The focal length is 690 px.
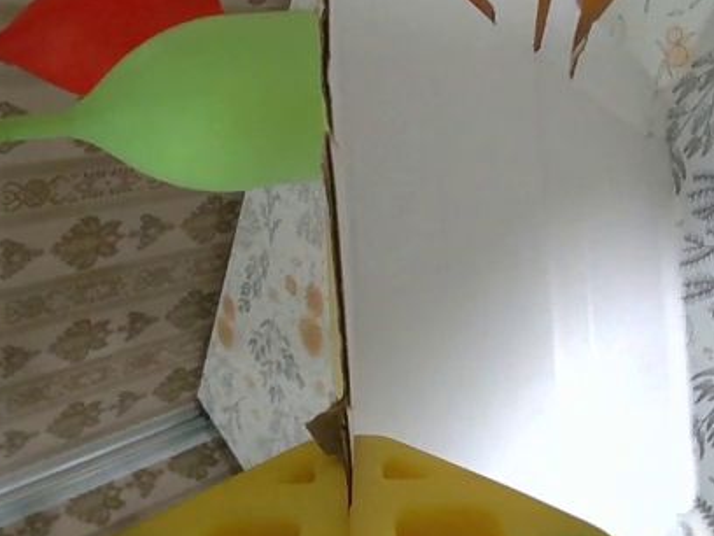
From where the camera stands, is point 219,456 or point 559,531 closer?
point 559,531

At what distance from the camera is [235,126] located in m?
0.277

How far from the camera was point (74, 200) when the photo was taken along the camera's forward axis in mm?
621

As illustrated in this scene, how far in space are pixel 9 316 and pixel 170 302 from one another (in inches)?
7.17

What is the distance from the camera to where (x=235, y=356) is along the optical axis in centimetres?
82.3

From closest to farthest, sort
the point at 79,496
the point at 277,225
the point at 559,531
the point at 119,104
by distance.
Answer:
the point at 559,531 < the point at 119,104 < the point at 277,225 < the point at 79,496

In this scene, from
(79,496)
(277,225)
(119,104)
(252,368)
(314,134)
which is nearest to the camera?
(119,104)

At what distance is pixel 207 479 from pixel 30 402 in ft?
0.888

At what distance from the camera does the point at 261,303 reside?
74.9 cm

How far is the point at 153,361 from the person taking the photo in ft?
2.813

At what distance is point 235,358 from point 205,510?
766 millimetres

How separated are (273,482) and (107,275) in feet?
2.234

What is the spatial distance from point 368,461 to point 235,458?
0.846 meters

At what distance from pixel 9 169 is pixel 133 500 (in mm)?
500

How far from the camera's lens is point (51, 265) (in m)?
0.657

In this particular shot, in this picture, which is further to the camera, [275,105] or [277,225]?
[277,225]

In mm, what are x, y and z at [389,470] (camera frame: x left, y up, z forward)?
(-4, -24, 84)

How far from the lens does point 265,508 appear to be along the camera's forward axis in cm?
7.4

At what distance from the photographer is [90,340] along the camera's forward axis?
762 mm

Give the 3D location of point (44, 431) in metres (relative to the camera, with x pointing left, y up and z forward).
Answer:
(0.373, -0.195, 0.818)

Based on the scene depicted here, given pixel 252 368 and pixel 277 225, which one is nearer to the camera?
pixel 277 225

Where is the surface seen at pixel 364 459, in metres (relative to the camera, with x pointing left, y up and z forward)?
(-0.001, -0.023, 0.086)

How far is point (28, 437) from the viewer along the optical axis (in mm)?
804
